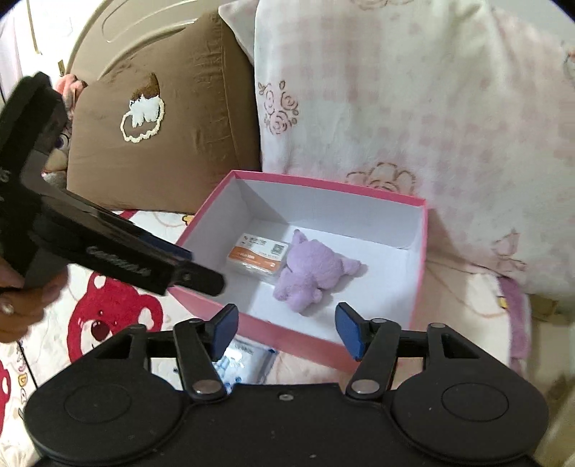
(1) Which is the more faraway one, pixel (375, 185) or pixel (141, 121)?
a) pixel (141, 121)
b) pixel (375, 185)
Solution: a
(2) Please give distance of pixel (375, 185) from pixel (188, 274).
a) 429 mm
b) 697 mm
c) 163 mm
d) 264 mm
Solution: d
(3) What's the distance between pixel (230, 96) and pixel (254, 291)?
a) 291 mm
b) 613 mm
Solution: a
(4) Where along the depth axis is pixel (188, 274), counting from the camera?
a) 45 mm
b) 86 mm
c) 163 mm
Solution: c
(5) How far off is pixel (230, 96) from whoever took this picture?
a) 822 mm
b) 344 mm
c) 532 mm
d) 222 mm
Solution: b
(6) what is distance of pixel (254, 291) to the camera
a) 84 mm
b) 140 mm
c) 232 mm
d) 384 mm
Solution: d
(7) From this vantage point, how far off is pixel (223, 109)?
a) 34 mm
b) 350 mm
c) 161 mm
d) 74 mm
Solution: b
(8) What is the depth value of pixel (334, 182)?
a) 879 mm
b) 337 mm
c) 544 mm
d) 209 mm
Solution: b
